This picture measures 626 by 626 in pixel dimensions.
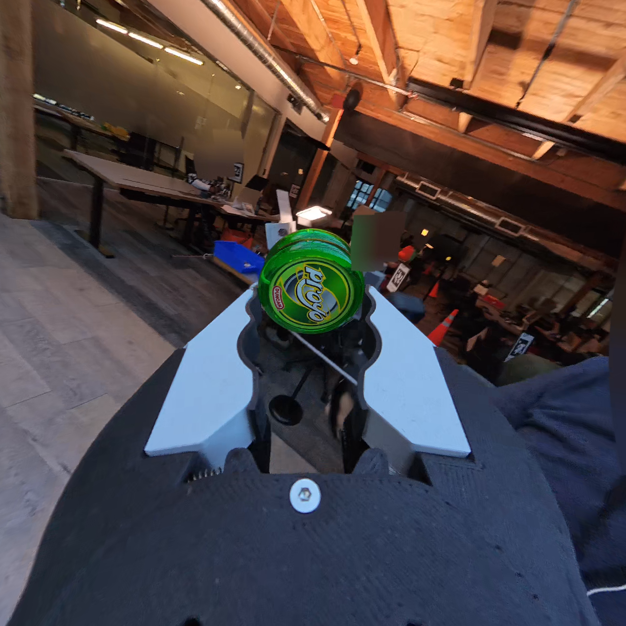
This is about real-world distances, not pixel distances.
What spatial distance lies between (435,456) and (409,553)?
0.02 metres

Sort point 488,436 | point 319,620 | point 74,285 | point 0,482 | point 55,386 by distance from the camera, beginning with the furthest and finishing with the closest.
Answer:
point 74,285
point 55,386
point 0,482
point 488,436
point 319,620

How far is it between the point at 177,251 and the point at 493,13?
4060mm

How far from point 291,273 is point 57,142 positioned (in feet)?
21.21

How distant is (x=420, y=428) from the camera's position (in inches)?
2.59

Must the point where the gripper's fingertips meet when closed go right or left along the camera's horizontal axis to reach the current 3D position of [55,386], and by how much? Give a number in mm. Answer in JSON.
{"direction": "left", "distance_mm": 1290}

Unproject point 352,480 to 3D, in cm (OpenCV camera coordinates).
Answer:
(0.8, 3.3, 5.2)

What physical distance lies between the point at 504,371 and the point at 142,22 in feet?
18.62

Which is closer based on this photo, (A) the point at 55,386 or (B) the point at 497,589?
(B) the point at 497,589

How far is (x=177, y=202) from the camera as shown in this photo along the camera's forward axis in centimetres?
273.3

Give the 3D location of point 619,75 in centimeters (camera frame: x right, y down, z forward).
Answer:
(255.2, -197.6, 218.5)

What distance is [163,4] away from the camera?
3.39m

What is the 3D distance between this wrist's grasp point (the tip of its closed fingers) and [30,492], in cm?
148.8

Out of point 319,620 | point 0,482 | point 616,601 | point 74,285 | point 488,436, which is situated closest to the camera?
point 319,620

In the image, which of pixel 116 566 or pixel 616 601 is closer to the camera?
pixel 116 566

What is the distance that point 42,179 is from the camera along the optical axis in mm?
3374

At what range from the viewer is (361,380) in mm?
79

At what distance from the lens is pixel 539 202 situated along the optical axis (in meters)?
4.42

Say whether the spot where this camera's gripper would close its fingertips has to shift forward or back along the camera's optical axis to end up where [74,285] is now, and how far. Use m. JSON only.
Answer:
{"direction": "forward", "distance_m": 1.822}

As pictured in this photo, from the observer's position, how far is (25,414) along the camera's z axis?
1.17 m

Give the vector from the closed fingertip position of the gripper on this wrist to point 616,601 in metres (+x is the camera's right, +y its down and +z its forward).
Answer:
(0.243, 0.245, 0.057)

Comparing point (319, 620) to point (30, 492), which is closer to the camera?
point (319, 620)

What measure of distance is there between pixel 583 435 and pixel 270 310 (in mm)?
399

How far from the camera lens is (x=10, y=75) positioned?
76.18 inches

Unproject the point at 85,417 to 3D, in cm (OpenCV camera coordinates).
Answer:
(-108.5, 49.9, 125.5)

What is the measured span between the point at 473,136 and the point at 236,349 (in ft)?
20.18

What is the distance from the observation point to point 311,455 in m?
1.61
